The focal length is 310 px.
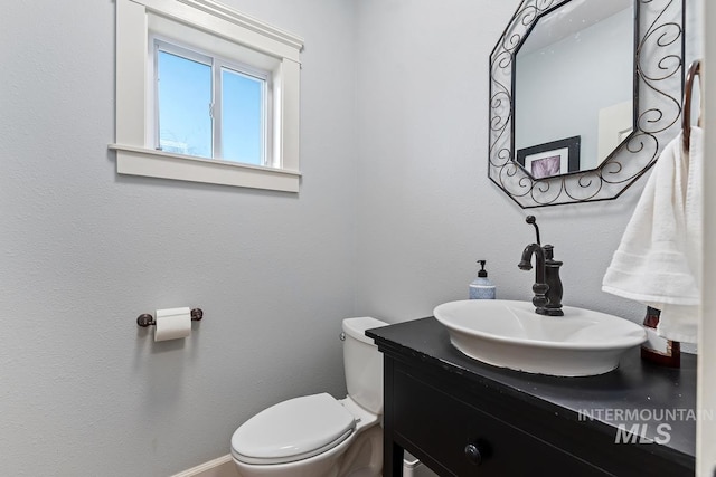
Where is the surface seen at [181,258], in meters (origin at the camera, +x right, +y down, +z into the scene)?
(-0.75, 0.09, 1.32)

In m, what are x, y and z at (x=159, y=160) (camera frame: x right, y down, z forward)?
(-0.80, -0.32, 1.26)

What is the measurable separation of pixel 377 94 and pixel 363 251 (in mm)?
869

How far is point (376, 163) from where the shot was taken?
1.70 m

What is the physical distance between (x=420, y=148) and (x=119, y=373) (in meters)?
1.55

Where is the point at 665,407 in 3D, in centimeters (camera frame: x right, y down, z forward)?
(50, 28, 51)

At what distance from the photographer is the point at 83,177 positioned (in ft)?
3.72

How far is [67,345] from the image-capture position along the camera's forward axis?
1.11 meters

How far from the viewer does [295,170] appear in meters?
1.61

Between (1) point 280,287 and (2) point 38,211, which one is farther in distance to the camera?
(1) point 280,287

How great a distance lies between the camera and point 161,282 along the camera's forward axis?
1279mm

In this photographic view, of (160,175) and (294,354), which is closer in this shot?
(160,175)

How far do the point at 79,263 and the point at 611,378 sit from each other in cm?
160

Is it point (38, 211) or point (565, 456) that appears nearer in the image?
point (565, 456)

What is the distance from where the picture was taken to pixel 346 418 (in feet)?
4.11

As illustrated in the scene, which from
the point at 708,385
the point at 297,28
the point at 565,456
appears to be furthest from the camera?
the point at 297,28

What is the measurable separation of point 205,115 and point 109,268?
0.82 meters

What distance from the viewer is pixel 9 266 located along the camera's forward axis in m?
1.02

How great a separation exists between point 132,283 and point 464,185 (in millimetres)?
1373

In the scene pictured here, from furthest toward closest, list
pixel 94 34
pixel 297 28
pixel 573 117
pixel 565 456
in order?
pixel 297 28, pixel 94 34, pixel 573 117, pixel 565 456

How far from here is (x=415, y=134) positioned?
1467 mm

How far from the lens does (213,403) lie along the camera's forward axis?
140cm

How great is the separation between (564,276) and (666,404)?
0.52 m
